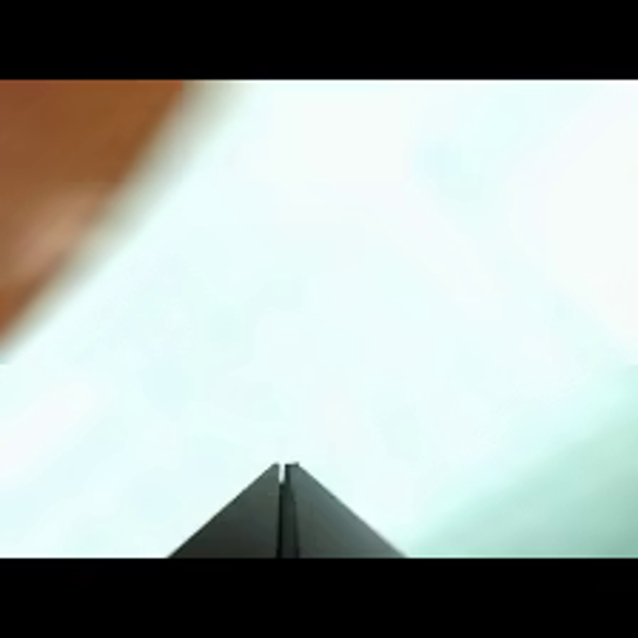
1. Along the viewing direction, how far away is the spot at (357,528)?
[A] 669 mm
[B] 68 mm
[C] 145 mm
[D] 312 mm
[C]
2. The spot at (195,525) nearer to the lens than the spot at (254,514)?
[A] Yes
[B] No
[B]
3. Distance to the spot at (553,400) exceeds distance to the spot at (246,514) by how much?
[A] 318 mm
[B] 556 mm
[A]
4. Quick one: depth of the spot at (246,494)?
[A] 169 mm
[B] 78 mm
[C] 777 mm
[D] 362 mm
[A]
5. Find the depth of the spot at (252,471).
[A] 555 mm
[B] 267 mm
[A]
